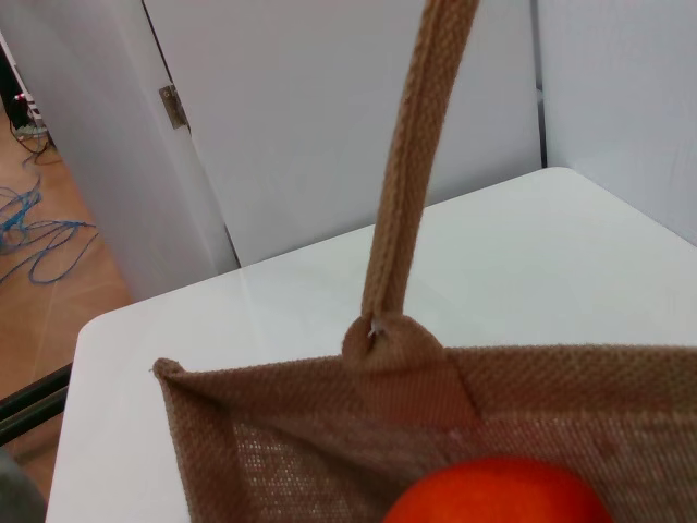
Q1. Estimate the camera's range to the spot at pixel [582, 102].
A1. 71.5 cm

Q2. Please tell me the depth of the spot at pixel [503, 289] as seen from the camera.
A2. 61.6 cm

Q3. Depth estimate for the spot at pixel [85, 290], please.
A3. 203.5 cm

